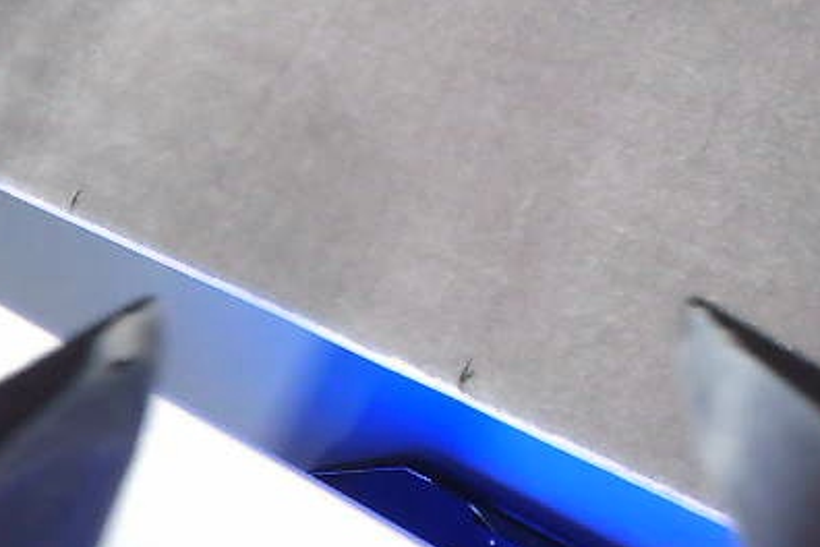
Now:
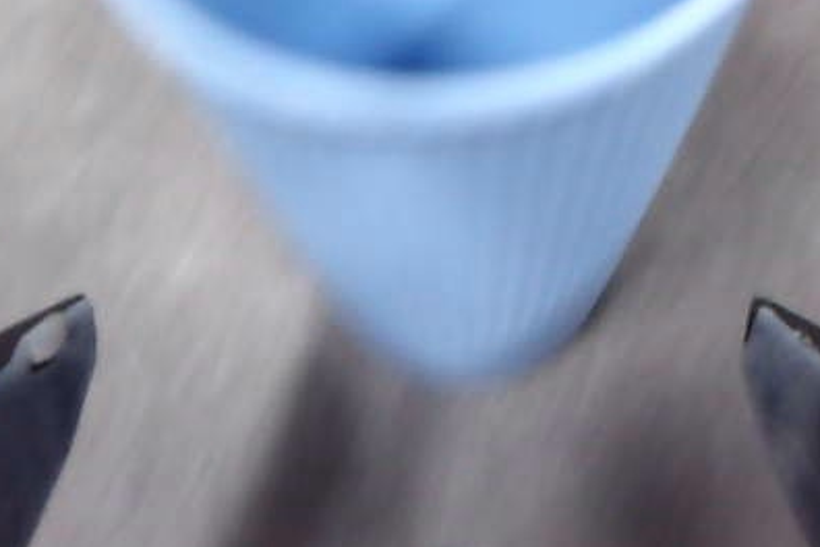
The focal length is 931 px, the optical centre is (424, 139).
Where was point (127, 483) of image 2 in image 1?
out of view
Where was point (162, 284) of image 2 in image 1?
out of view
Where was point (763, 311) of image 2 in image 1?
on the gripper
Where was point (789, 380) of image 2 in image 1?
on the gripper
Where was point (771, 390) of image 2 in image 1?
on the gripper
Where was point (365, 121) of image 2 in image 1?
out of view
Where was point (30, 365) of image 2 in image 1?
on the gripper
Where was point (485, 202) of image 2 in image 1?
out of view
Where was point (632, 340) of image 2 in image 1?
out of view
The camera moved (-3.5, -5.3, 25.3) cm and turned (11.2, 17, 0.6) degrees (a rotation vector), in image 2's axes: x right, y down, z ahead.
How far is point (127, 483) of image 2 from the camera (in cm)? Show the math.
Match in image 1: out of view, so can't triangulate
Estimated depth ≈ 17.4 cm
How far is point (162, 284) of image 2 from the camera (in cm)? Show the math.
Match in image 1: out of view, so can't triangulate
Estimated depth ≈ 19.6 cm
